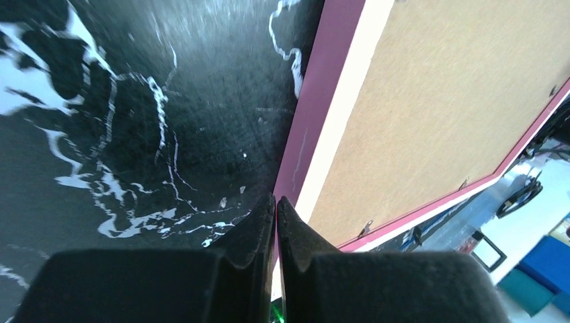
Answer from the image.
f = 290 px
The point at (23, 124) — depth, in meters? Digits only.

0.082

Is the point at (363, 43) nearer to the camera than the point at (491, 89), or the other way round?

point at (363, 43)

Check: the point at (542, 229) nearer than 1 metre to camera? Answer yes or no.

no

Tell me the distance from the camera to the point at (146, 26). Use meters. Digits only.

0.085

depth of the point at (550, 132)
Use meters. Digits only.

0.532

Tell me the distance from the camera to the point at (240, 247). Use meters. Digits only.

0.080

